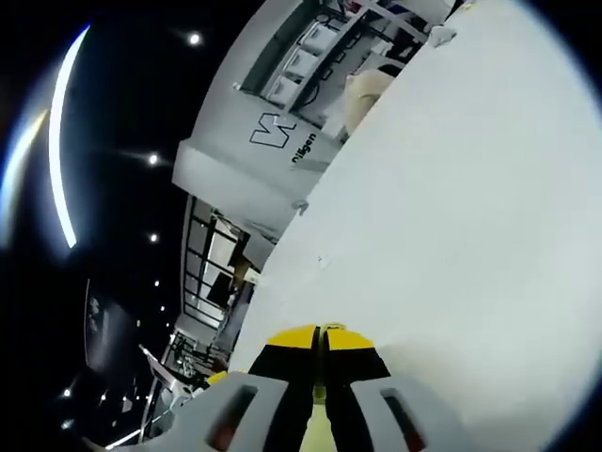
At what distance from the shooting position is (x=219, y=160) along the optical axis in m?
2.42

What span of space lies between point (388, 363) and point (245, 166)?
9.033ft

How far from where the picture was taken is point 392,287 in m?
0.19

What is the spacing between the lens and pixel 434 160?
21.0 cm

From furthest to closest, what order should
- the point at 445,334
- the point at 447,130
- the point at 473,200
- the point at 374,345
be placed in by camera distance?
the point at 447,130 → the point at 374,345 → the point at 473,200 → the point at 445,334

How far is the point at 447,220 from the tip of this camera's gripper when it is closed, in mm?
138

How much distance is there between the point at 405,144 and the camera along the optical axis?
310 mm

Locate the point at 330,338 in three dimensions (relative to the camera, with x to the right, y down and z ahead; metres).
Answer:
(0.009, 0.054, 0.093)

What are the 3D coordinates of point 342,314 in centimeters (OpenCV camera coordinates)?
(4.1, 10.7, 25.2)

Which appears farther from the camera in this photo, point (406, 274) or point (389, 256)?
point (389, 256)

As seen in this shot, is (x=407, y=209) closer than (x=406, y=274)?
No

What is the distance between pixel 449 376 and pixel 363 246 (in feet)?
0.76

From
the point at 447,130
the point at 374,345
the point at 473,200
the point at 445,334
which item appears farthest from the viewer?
the point at 447,130

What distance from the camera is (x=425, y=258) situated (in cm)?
16.4

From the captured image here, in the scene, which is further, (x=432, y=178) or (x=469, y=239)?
(x=432, y=178)

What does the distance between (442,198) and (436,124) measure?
0.15 m

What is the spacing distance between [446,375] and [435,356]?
0.02 meters

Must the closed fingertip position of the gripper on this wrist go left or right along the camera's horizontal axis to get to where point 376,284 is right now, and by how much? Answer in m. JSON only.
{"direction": "right", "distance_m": 0.064}

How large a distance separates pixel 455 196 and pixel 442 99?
232mm

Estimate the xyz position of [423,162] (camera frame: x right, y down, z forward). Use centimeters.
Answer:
(15.6, -10.2, 23.4)

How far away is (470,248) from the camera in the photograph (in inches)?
4.66

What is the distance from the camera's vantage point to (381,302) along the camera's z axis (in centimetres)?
19.4

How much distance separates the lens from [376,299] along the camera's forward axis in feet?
0.67

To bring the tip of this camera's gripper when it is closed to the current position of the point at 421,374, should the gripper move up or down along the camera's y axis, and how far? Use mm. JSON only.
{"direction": "down", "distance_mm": 45}

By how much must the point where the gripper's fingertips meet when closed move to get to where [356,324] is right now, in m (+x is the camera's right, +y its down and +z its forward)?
(0.041, 0.049, 0.084)

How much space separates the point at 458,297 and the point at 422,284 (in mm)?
42

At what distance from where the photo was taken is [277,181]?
2.58 meters
